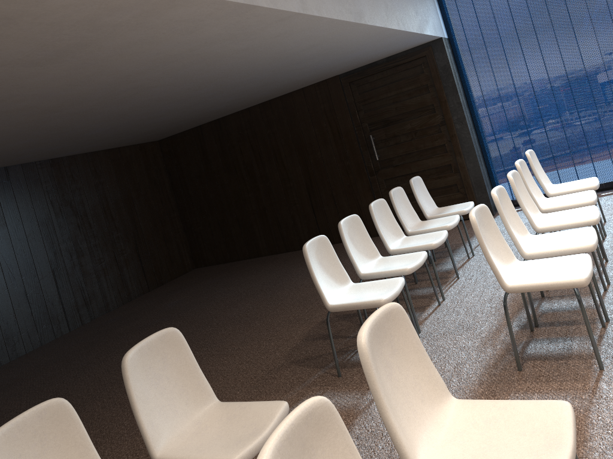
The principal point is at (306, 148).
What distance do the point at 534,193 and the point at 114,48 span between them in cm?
376

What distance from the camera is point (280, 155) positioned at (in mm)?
8395

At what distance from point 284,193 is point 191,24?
215 inches

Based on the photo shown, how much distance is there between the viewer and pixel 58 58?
3122 mm

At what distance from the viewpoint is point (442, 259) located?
5578mm

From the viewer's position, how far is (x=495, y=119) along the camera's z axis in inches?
273

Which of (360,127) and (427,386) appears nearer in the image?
(427,386)

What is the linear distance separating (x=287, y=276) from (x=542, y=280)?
4.40 m

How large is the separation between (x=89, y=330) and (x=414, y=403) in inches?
253

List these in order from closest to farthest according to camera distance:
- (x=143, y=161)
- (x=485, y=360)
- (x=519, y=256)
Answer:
(x=485, y=360) → (x=519, y=256) → (x=143, y=161)

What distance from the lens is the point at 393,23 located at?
5.34m

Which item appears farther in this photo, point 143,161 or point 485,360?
point 143,161

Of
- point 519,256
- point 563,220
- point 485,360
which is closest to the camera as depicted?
point 485,360

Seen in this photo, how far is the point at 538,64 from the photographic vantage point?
6613 millimetres

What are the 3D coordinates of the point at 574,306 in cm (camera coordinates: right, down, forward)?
(181, 107, 354)

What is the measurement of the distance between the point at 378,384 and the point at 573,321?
225cm

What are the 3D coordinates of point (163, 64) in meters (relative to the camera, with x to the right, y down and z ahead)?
(-1.09, -0.65, 4.01)

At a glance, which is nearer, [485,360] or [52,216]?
[485,360]

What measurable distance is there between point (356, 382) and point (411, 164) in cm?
438

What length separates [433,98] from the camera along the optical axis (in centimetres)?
711

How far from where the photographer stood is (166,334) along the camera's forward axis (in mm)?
2482

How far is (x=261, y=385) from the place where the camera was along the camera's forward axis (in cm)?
373

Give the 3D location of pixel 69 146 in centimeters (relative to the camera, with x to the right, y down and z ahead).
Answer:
(-319, -3, 705)
